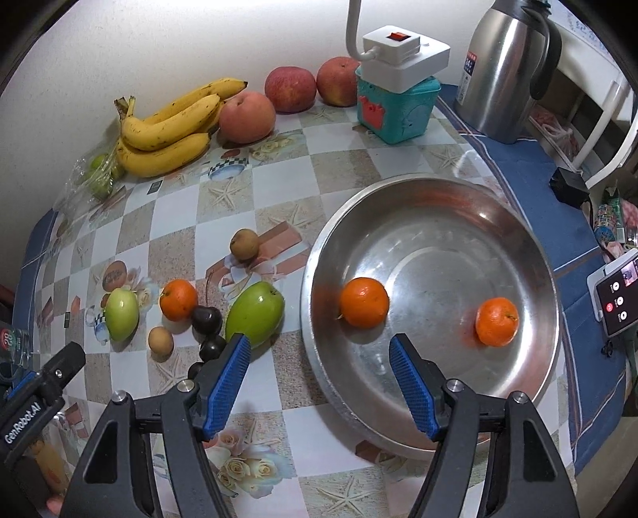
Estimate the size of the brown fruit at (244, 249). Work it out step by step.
True size: about 2.8 cm
Opposite edges: (244, 228), (244, 261)
Apparent size = 261 - 228 = 33 px
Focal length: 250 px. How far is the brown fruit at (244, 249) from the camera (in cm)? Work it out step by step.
Depth = focal length * true size / apparent size = 250 * 2.8 / 33 = 21.2 cm
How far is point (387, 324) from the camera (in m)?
0.19
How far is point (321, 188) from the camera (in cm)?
23.7
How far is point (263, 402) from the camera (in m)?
0.17
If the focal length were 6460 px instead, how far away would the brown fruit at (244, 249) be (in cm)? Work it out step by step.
Depth = focal length * true size / apparent size = 6460 * 2.8 / 33 = 548.1 cm
